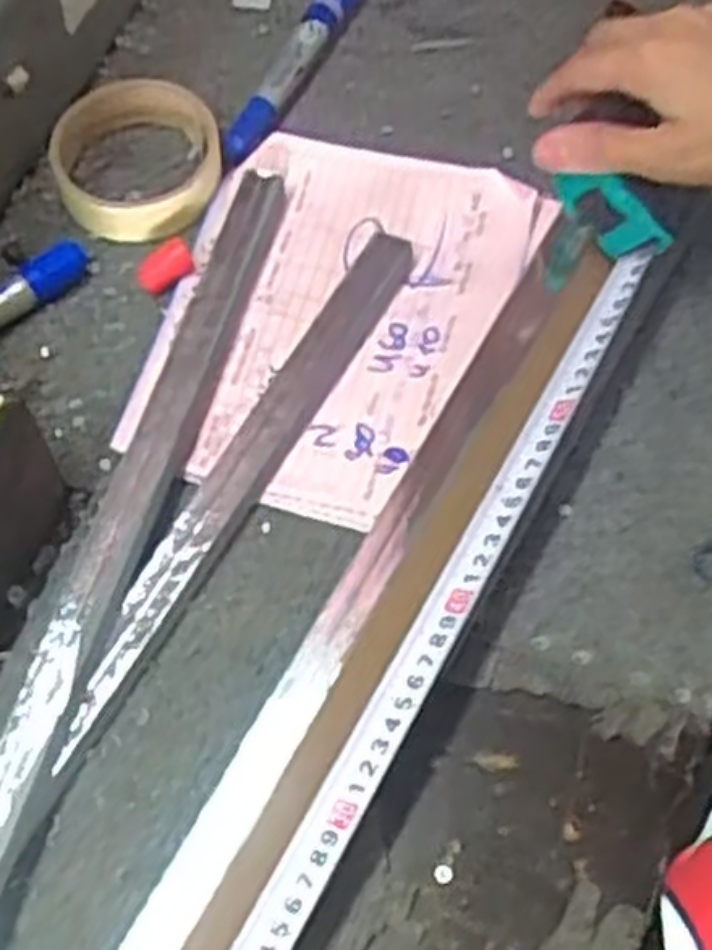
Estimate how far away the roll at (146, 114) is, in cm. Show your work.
Edge pixels: (47, 162), (222, 162)
True size ≈ 9.0 cm
Size in the image = 222 − 47 = 175 px
Focal length ≈ 1170 px
Depth = focal length × true size / size in the image = 1170 × 9.0 / 175 = 60.2 cm
